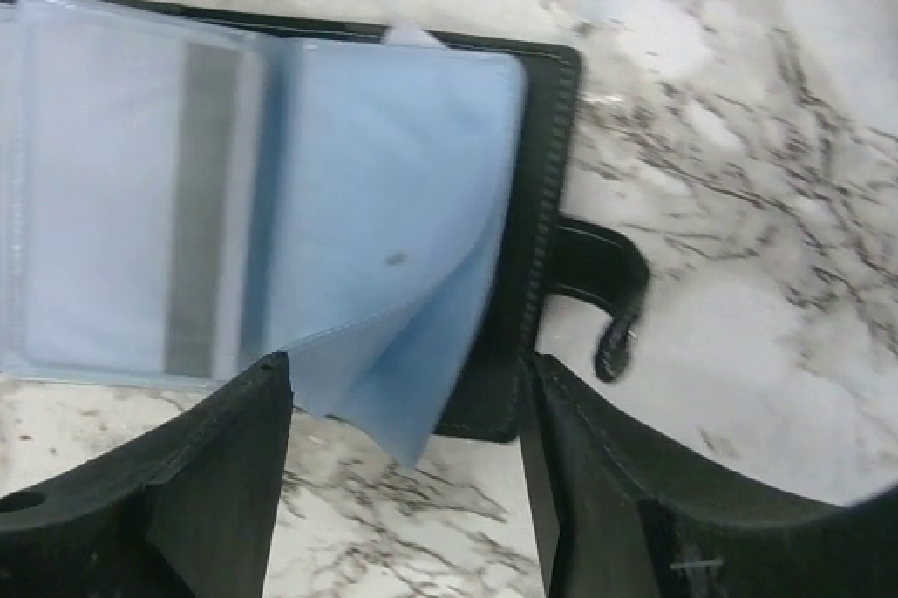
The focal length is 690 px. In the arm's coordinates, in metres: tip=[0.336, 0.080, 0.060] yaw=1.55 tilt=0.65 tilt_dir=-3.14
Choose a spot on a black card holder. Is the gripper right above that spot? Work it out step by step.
Black card holder: at (482, 414)
Spot straight below the gripper: (413, 335)
Gap right in the image: about 0.019 m
Gap up in the image: about -0.027 m
Image right, in the arm's axes = (cos(yaw), sin(yaw)) = (cos(1.55), sin(1.55)) = (0.021, 1.000)
Image up, in the arm's axes = (-sin(yaw), cos(yaw)) = (-1.000, 0.021)
Move = gap right * image right + gap up * image up = 0.019 * (0.021, 1.000) + (-0.027) * (-1.000, 0.021) = (0.027, 0.018) m
Goal = tip + move = (0.336, 0.080) + (0.027, 0.018) = (0.363, 0.098) m
Length of the move = sqrt(0.027^2 + 0.018^2) = 0.032 m
Lined up (within 0.02 m)? 0.032 >= 0.02, so no
